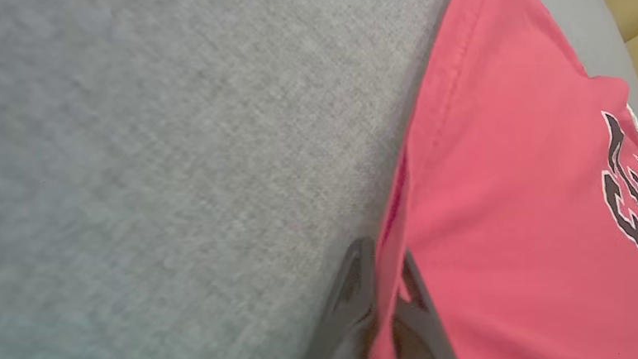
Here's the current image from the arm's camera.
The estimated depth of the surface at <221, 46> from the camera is 101 millimeters.
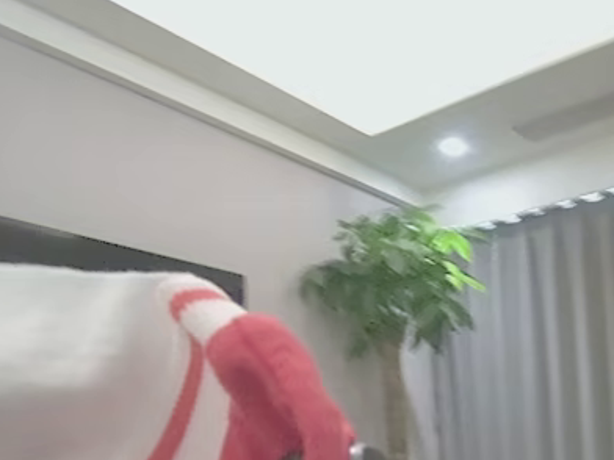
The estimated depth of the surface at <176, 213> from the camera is 3080 millimeters.
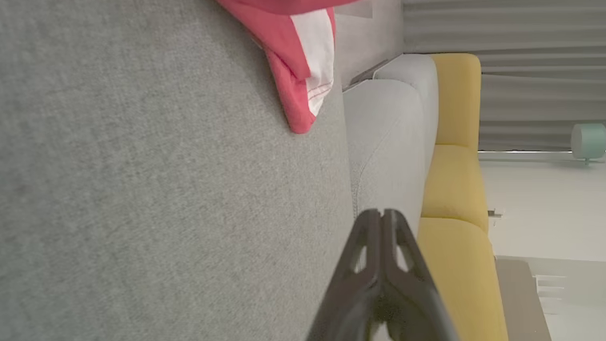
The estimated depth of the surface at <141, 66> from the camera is 149 millimeters.
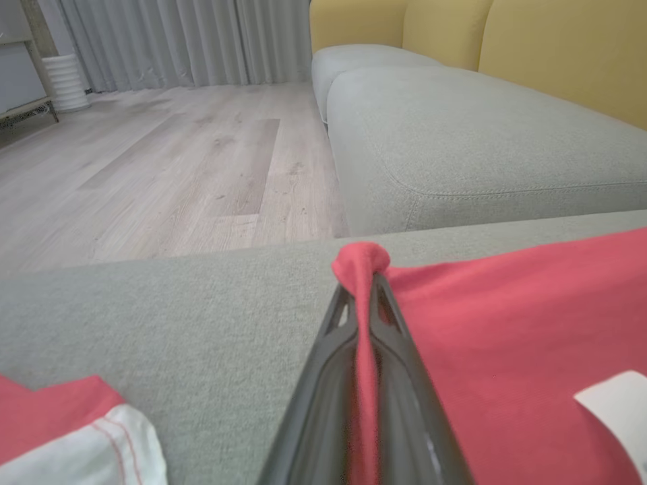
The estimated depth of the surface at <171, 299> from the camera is 222 millimeters.
